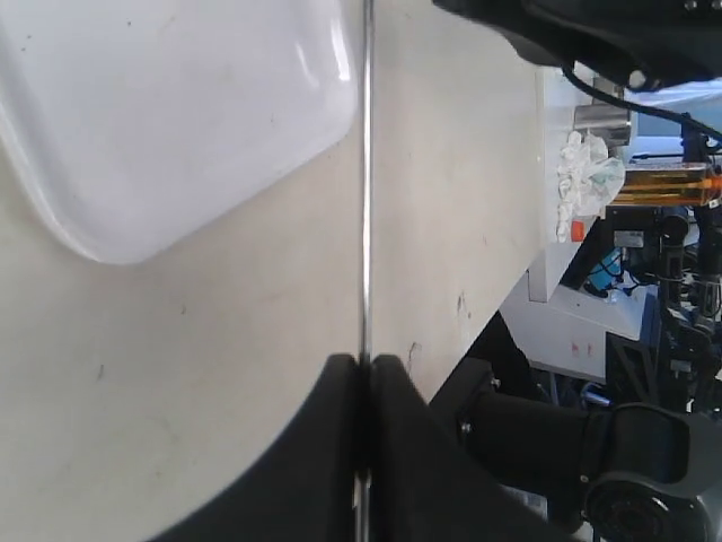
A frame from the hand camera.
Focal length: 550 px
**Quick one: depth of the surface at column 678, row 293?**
130.7 cm

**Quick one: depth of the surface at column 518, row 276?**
65.8 cm

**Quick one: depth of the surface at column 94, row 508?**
19.0 cm

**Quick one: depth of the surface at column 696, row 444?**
38.3 cm

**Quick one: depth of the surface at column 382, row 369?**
10.5 cm

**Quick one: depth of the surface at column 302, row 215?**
28.7 cm

